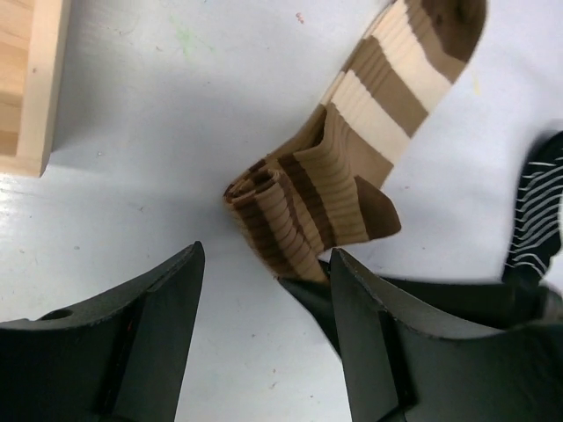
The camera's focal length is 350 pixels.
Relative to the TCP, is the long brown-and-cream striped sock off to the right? yep
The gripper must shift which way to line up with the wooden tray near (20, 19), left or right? left
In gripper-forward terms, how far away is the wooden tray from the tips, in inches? 2.3
